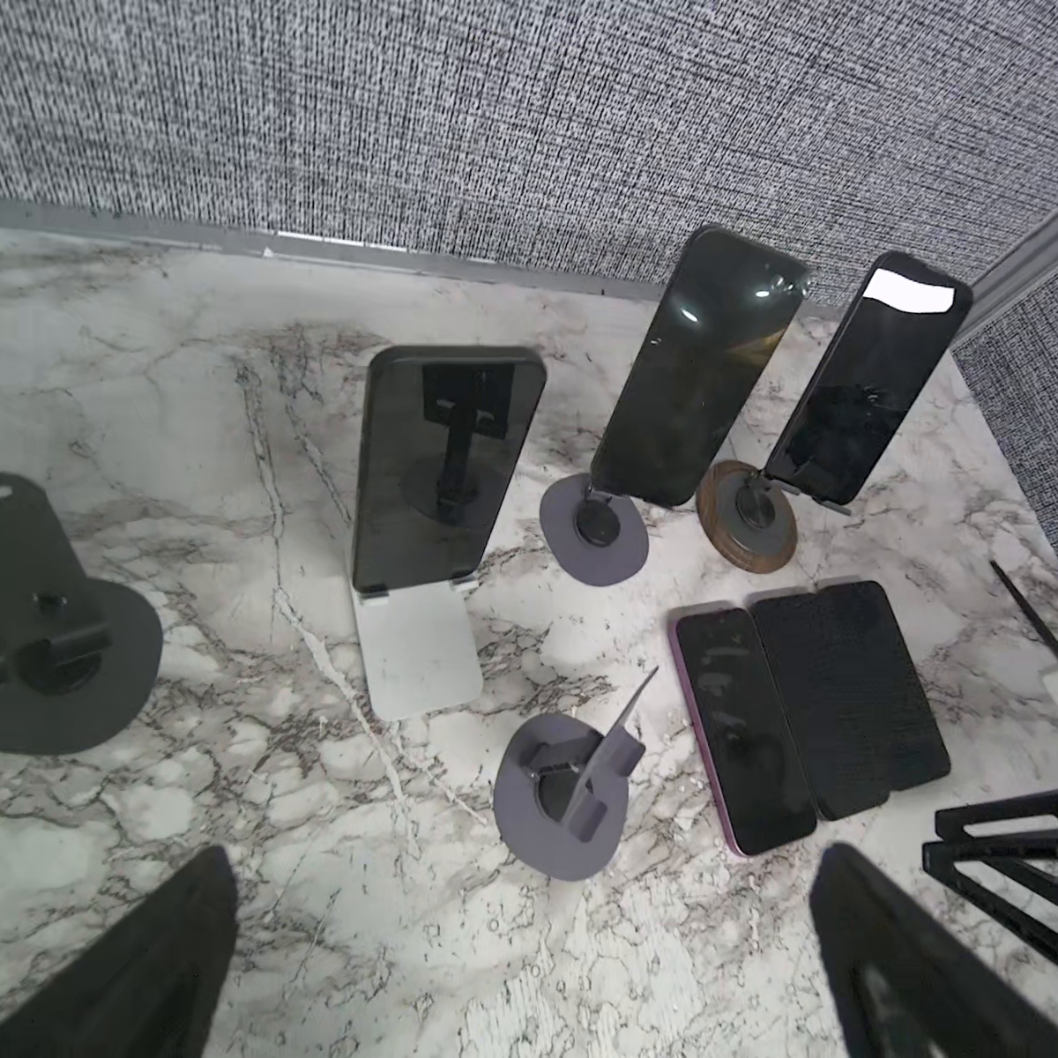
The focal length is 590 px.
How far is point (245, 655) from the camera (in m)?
0.319
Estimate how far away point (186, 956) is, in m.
0.080
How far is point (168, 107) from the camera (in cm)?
37.8
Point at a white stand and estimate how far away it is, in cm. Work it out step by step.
Location: (412, 622)
Endpoints: (362, 655), (475, 646)
Apparent size = sqrt((475 - 362)^2 + (655 - 646)^2) = 113 px
Actual size ≈ 6.6 cm
Distance = focal length * actual size / apparent size = 590 * 6.6 / 113 = 34.5 cm
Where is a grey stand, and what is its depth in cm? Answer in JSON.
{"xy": [582, 824], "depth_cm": 29.0}
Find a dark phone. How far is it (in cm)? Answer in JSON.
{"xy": [453, 398], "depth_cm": 23.1}
